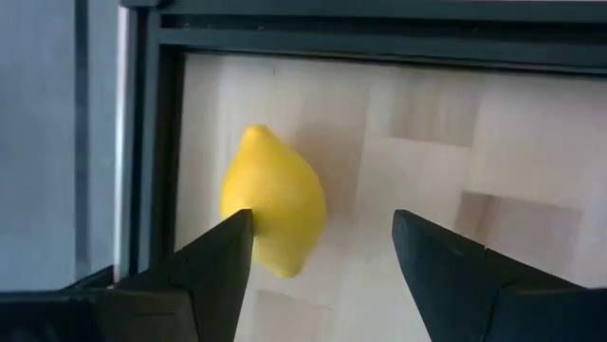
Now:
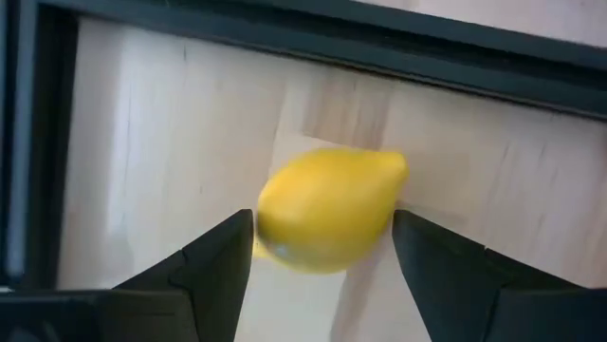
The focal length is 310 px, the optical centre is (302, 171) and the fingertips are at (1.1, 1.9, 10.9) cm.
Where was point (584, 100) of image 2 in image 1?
out of view
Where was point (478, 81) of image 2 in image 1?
[569, 59]
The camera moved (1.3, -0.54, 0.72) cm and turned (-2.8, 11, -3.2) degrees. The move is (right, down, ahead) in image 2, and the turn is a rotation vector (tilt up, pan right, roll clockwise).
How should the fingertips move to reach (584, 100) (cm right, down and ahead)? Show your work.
Match in image 1: out of view, so can't triangulate
Depth by eye: about 10.3 cm
Right of the camera = (x - centre x) * depth / focal length = (584 - 302) * 10.3 / 310 = 9.4 cm
Down from the camera = (y - centre y) * depth / focal length = (100 - 171) * 10.3 / 310 = -2.4 cm
Offset = (right, down, depth) - fingertips = (9.4, -2.4, 10.3) - (1.1, 1.9, 10.9) = (8.3, -4.3, -0.6) cm
Is that point where the fingertips would close? no
